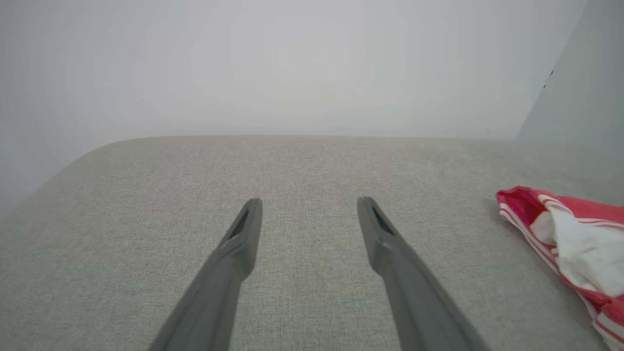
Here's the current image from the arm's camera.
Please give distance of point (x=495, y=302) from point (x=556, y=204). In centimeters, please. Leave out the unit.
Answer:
10.8
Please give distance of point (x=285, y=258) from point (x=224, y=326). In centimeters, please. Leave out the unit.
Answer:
15.3
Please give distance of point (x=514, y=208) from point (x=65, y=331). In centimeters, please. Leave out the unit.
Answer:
39.4
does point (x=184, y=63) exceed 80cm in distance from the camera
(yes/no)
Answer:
No.
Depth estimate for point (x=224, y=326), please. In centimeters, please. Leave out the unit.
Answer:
6.3
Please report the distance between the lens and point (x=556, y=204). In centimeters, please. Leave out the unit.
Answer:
20.8
